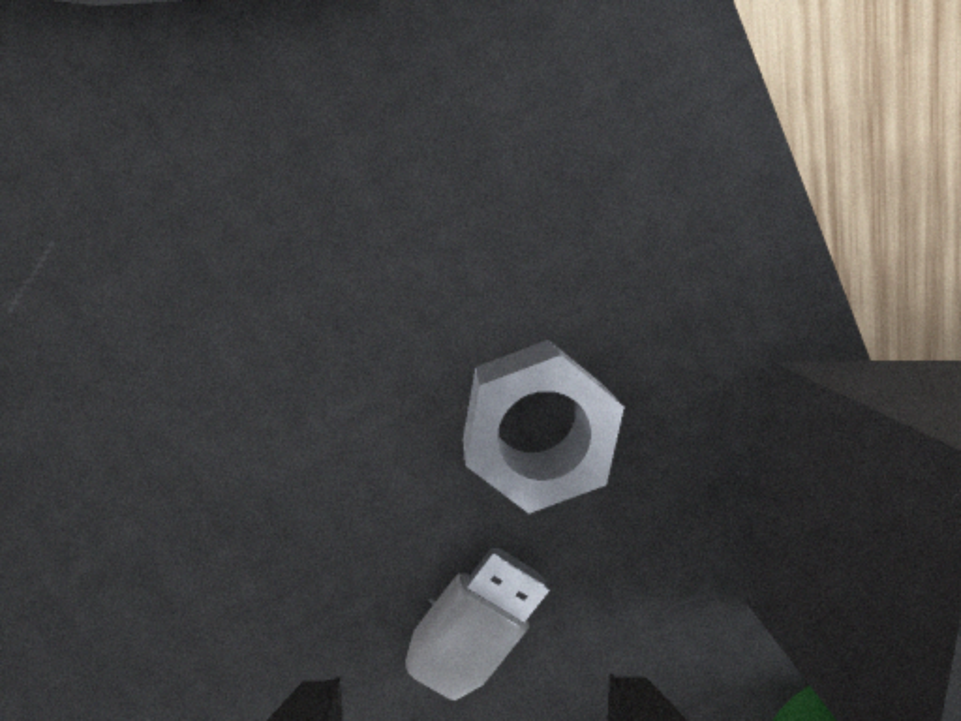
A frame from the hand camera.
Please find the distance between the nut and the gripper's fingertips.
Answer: The gap is 0.045 m.
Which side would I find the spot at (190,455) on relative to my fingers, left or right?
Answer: For the spot at (190,455), it's left.
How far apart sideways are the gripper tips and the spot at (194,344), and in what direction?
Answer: Roughly 0.052 m to the left.
